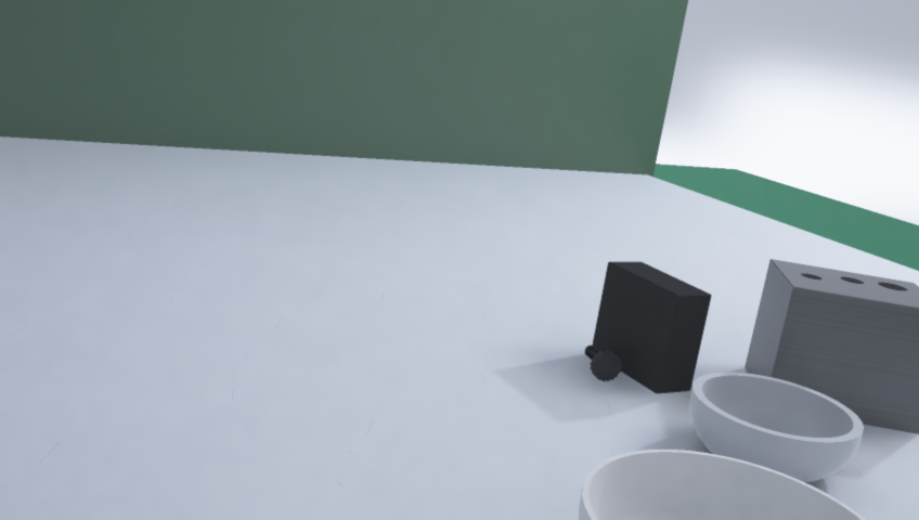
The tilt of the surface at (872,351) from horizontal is 90°.
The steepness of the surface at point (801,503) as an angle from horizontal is 86°.
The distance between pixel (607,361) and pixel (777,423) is 4.2 inches.
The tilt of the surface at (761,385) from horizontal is 87°.
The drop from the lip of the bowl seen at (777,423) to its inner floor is 1.0 inches.
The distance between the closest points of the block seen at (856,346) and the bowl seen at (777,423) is 1.6 inches.
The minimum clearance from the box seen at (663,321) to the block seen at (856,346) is 1.8 inches.
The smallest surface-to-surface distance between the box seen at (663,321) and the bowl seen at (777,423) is 1.7 inches.
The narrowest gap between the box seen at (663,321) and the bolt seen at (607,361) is 0.4 inches.
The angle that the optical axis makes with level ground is 15°.
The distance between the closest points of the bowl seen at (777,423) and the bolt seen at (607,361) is 2.6 inches.
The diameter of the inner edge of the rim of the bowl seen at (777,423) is 3.1 inches.
